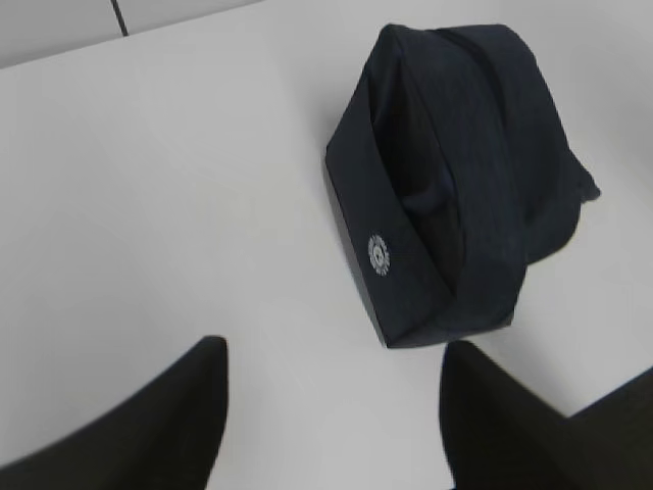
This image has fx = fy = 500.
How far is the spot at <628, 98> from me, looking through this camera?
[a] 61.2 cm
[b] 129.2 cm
a
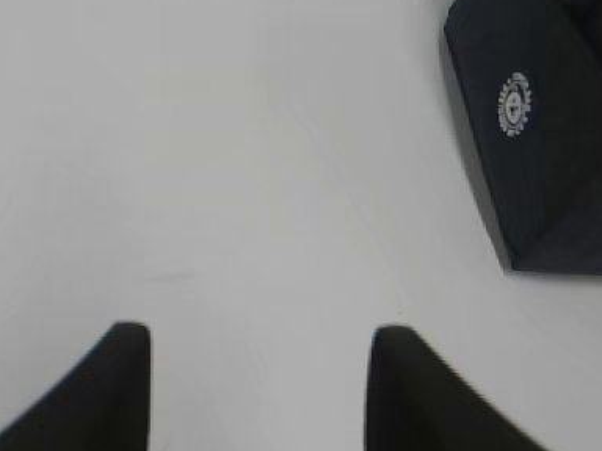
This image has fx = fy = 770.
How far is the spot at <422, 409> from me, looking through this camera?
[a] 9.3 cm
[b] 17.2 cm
a
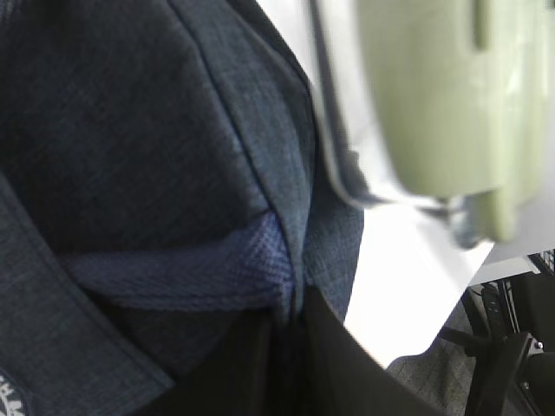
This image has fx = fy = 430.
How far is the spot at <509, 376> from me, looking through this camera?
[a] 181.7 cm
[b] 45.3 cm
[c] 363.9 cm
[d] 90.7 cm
b
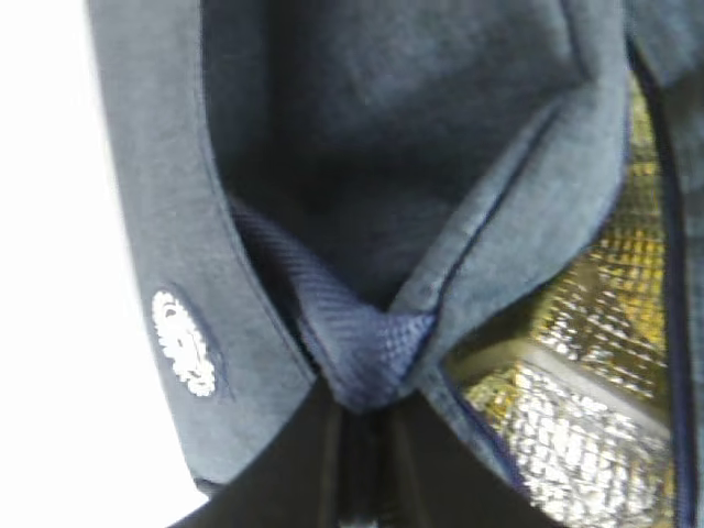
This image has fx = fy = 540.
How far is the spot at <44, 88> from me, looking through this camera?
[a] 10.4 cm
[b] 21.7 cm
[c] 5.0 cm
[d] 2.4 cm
b
